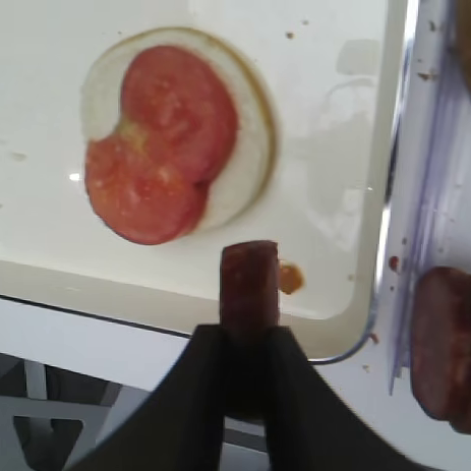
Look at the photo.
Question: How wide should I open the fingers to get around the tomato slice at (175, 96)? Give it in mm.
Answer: Probably around 40 millimeters.

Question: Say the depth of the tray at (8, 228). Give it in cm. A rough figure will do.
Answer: 29 centimeters from the camera.

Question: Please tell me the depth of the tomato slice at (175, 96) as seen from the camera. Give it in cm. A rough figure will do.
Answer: Approximately 21 centimeters.

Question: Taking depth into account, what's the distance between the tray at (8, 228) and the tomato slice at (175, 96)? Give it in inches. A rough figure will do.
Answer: Estimated: 6 inches.

